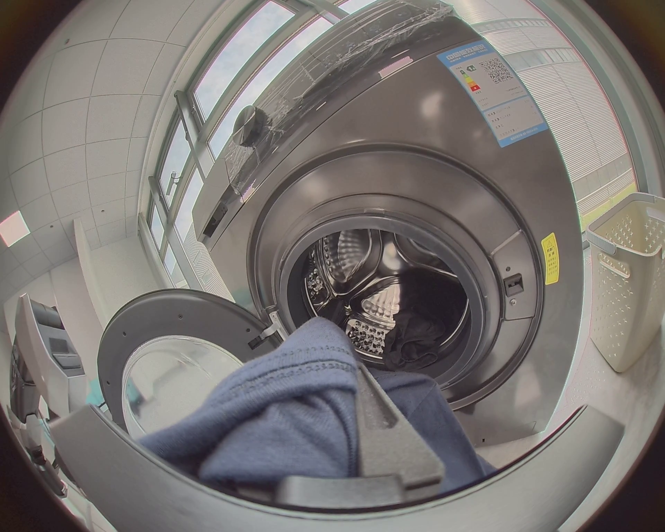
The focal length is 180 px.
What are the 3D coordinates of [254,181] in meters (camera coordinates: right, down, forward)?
(-0.113, -0.120, 0.230)

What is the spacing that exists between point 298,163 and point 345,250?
0.374m

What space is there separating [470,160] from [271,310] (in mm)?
376

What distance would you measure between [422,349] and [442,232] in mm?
242

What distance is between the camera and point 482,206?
0.135 metres

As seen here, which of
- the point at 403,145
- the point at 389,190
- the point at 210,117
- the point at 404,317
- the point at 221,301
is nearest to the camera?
the point at 403,145

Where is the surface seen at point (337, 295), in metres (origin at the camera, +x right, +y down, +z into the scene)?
(0.014, 0.106, 0.620)

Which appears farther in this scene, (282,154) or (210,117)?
(210,117)

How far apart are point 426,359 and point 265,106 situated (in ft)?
1.543

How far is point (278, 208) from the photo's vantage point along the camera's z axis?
0.239m

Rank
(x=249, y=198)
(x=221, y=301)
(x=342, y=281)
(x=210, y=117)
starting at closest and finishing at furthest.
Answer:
(x=249, y=198), (x=221, y=301), (x=342, y=281), (x=210, y=117)

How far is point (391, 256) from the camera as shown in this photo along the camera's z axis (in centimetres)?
47.4

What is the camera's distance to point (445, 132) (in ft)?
0.401

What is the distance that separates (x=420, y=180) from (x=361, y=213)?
2.74 inches

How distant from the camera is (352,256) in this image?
543 mm

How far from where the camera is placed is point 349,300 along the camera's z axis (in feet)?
1.991

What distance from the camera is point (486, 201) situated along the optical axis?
13.0 centimetres

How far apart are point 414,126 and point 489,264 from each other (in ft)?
0.510

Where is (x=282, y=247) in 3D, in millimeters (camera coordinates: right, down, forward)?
(-78, -28, 265)

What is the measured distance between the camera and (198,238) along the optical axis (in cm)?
34.8

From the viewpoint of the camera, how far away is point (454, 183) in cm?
13.9

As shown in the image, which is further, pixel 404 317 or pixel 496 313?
pixel 404 317

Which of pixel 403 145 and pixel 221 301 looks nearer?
pixel 403 145
